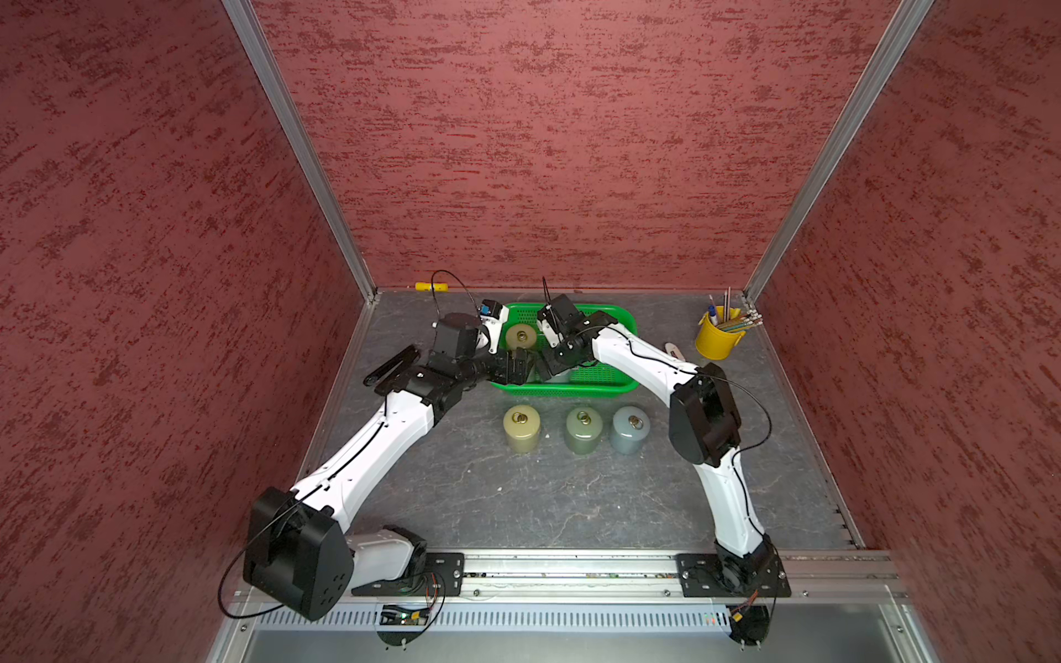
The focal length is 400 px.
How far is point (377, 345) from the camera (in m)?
1.123
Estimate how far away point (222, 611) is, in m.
0.399
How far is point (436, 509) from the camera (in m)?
0.832
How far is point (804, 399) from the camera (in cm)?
103.6
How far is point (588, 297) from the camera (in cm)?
123.3
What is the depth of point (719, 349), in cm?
106.5
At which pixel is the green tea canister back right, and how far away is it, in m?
(584, 425), 0.860 m
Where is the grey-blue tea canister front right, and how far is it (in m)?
(631, 426), 0.855 m
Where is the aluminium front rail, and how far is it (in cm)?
(573, 578), 76.8 cm
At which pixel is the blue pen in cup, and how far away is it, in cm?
(712, 311), 102.9 cm
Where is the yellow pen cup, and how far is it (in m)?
(715, 343), 1.038 m
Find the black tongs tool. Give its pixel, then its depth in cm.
(392, 368), 102.6 cm
